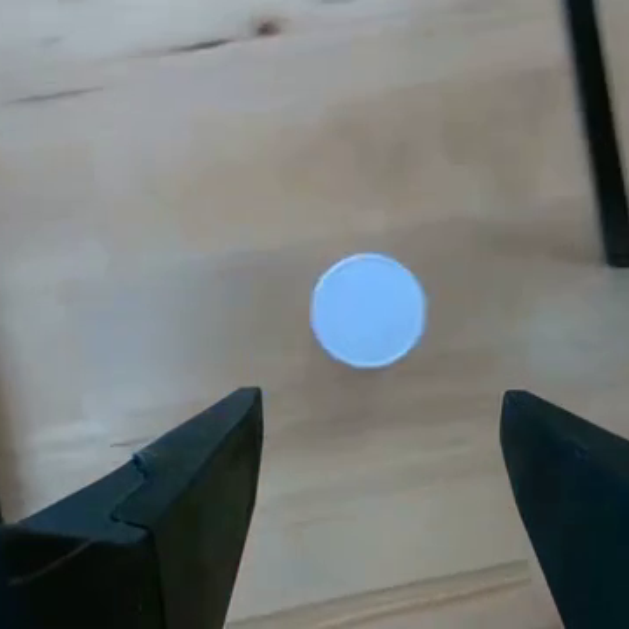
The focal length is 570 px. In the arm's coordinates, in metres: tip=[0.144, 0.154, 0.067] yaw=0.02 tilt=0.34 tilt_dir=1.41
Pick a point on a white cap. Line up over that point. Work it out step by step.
White cap: at (369, 299)
Spot straight below the gripper: (355, 371)
Gap right in the image ≈ -0.003 m
Gap up in the image ≈ 0.024 m
Image right, in the arm's axes = (cos(yaw), sin(yaw)) = (cos(0.02), sin(0.02)) = (1.000, 0.020)
Image up, in the arm's axes = (-sin(yaw), cos(yaw)) = (-0.020, 1.000)
Move = gap right × image right + gap up × image up = -0.003 × (1.000, 0.020) + 0.024 × (-0.020, 1.000) = (-0.003, 0.024) m
Target = tip + move = (0.144, 0.154) + (-0.003, 0.024) = (0.141, 0.178) m
Distance to move = √((-0.003)² + 0.024²) = 0.024 m
Already lined up (within 0.02 m)? 0.024 ≥ 0.02, so no
